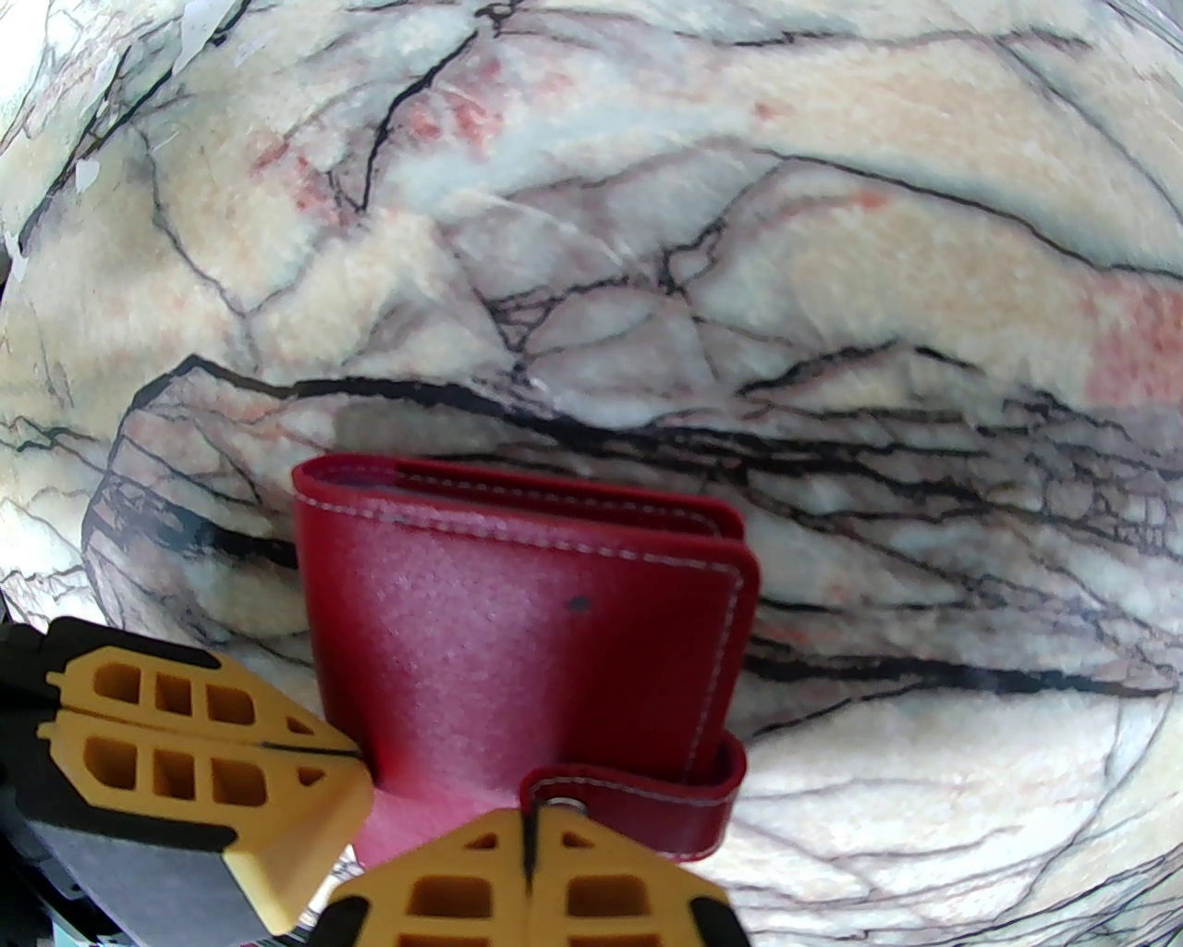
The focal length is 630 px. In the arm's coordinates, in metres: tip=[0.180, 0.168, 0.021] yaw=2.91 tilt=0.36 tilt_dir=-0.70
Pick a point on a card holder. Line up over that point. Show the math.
Card holder: at (531, 639)
Spot straight below the gripper: (552, 777)
Gap right in the image ≈ -0.005 m
Gap up in the image ≈ 0.025 m
Image right, in the arm's axes = (cos(yaw), sin(yaw)) = (cos(2.91), sin(2.91)) = (-0.973, 0.230)
Image up, in the arm's axes = (-sin(yaw), cos(yaw)) = (-0.230, -0.973)
Move = gap right * image right + gap up * image up = -0.005 * (-0.973, 0.230) + 0.025 * (-0.230, -0.973) = (-0.001, -0.025) m
New position = tip + move = (0.180, 0.168) + (-0.001, -0.025) = (0.179, 0.143) m
Length of the move = sqrt((-0.001)^2 + (-0.025)^2) = 0.025 m
Lined up already (within 0.02 m)? 0.025 >= 0.02, so no
